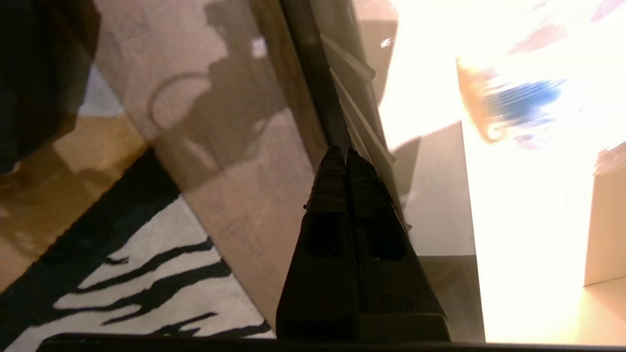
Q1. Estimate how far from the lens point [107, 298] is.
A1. 62.7 cm

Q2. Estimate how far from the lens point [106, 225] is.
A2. 55.5 cm

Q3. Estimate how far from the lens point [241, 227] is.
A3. 58.2 cm

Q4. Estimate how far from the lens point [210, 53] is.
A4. 44.8 cm

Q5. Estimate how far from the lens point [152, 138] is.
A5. 49.7 cm

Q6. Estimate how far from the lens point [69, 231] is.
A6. 55.5 cm

